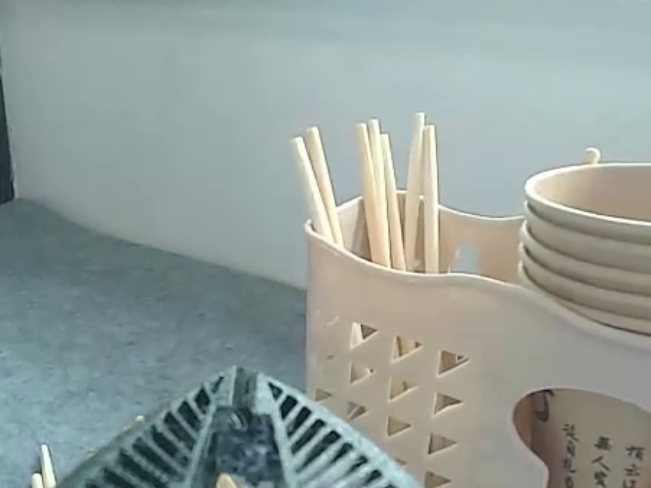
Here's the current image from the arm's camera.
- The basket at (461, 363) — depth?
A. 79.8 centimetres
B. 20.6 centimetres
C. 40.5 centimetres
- B. 20.6 centimetres
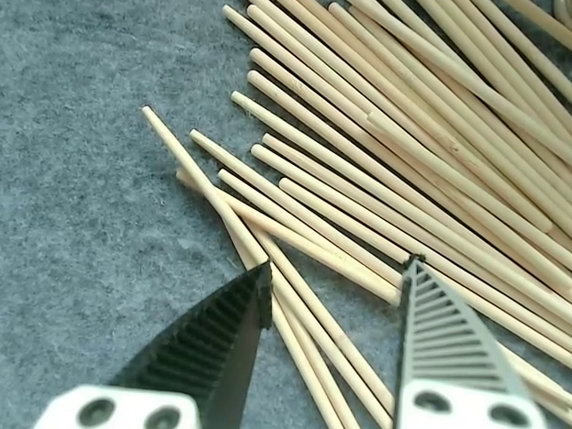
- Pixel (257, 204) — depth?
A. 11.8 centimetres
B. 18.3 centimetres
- B. 18.3 centimetres
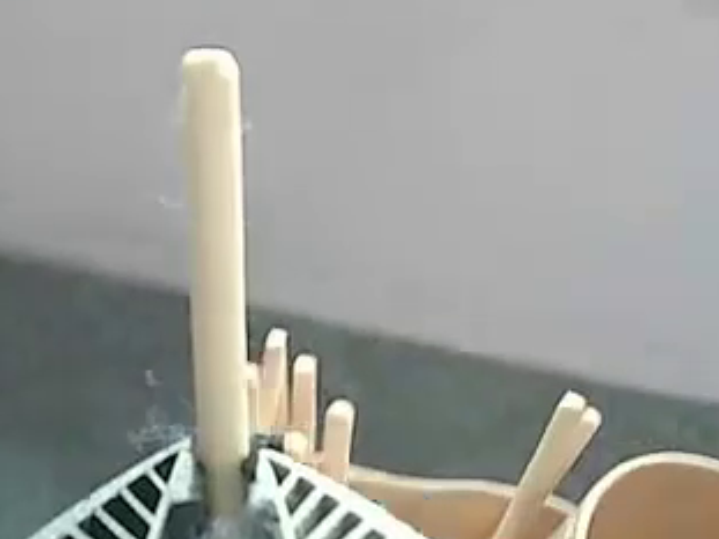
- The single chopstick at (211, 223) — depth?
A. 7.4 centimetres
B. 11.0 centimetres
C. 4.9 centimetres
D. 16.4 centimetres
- B. 11.0 centimetres
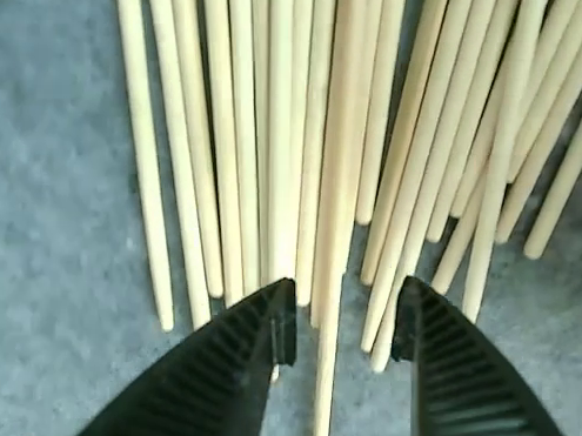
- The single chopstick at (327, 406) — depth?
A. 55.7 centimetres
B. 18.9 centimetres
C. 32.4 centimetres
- B. 18.9 centimetres
